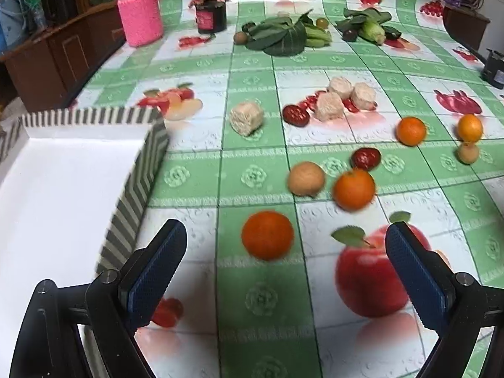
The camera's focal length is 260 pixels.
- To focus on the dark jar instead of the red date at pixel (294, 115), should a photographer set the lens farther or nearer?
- farther
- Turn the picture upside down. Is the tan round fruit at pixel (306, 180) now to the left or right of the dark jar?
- left
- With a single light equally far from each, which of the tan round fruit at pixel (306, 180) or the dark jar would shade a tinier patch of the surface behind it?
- the tan round fruit
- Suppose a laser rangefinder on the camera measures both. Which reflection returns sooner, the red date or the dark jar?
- the red date
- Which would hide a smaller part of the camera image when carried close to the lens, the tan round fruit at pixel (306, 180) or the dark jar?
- the tan round fruit
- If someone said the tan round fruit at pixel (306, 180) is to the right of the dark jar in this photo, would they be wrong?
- no
